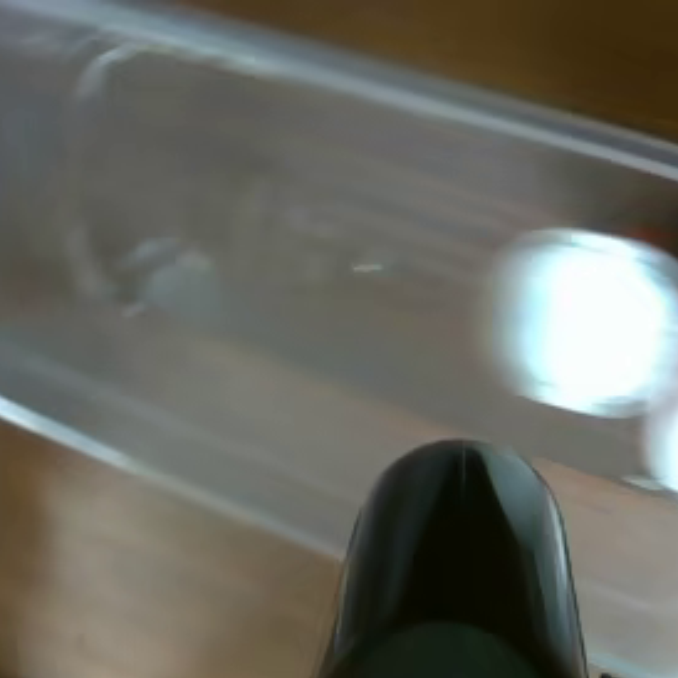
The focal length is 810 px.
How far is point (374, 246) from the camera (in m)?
0.312
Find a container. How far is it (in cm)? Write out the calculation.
Pixel: (223, 206)
Edge pixels: (260, 522), (397, 70)
Size in pixels = sqrt((397 - 260)**2 + (522 - 70)**2) = 472 px
Real size ~ 20.2 cm
Distance = focal length * real size / size in pixels = 810 * 20.2 / 472 = 34.7 cm
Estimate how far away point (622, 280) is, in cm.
14.8
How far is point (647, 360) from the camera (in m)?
0.151
